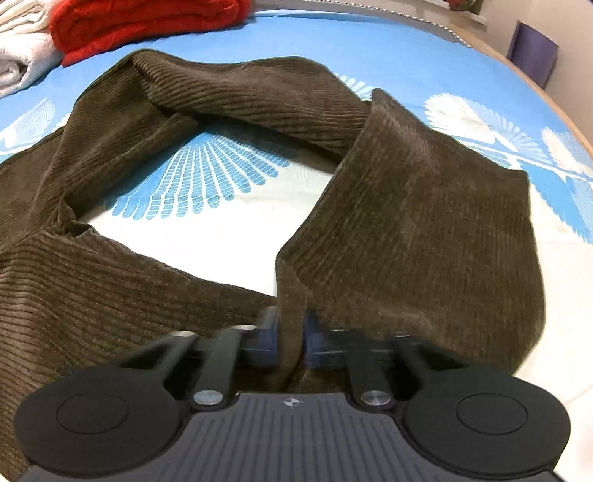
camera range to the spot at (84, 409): 4 cm
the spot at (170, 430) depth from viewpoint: 4 cm
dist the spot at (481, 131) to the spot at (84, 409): 54 cm
